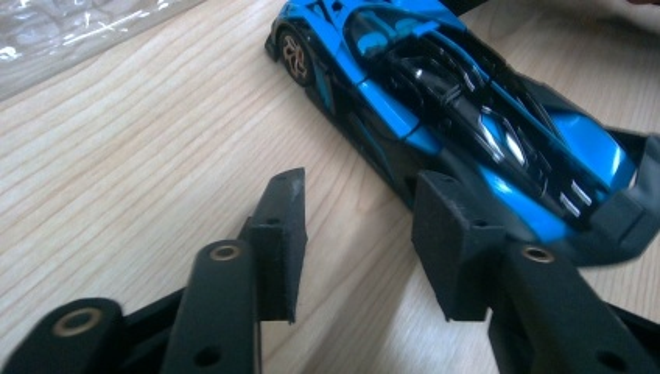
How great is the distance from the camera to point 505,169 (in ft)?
0.30

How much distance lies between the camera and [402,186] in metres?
0.12

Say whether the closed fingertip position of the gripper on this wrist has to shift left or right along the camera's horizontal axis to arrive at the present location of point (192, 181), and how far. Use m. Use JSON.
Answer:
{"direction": "left", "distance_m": 0.056}

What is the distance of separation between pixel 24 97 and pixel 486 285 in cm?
16.1

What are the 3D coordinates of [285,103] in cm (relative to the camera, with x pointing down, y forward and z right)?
(-3.4, 13.6, -1.8)

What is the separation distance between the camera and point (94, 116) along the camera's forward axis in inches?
4.76

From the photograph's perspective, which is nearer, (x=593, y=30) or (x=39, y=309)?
(x=39, y=309)

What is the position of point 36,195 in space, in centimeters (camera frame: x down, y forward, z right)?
(0.3, 10.5, -9.2)

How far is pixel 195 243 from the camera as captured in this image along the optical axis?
10.4cm

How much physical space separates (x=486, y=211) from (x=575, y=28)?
7.15 inches

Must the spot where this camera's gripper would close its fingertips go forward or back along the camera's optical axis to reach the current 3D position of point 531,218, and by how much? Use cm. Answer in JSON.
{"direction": "back", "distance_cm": 2.6}

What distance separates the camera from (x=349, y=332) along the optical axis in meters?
0.10

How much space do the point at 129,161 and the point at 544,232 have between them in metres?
0.13

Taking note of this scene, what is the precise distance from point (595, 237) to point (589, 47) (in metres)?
0.14

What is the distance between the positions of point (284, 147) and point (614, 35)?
203mm

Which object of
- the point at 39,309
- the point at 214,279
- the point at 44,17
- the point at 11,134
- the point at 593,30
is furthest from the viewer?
the point at 593,30

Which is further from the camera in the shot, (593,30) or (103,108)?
(593,30)

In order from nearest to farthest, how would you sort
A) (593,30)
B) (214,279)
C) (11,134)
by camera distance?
(214,279) < (11,134) < (593,30)

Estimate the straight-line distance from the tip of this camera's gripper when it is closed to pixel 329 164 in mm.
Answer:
22

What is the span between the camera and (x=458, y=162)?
3.68 inches

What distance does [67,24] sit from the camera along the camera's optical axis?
14.0cm

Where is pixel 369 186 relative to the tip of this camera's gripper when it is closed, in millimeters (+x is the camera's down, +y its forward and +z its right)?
(-8, 9, 5)

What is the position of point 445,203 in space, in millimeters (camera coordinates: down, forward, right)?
(4, 78, 27)

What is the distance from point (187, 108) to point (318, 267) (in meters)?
0.08

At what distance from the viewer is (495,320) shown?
0.07 meters

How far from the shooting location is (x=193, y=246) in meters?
0.10

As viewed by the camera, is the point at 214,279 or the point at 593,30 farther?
the point at 593,30
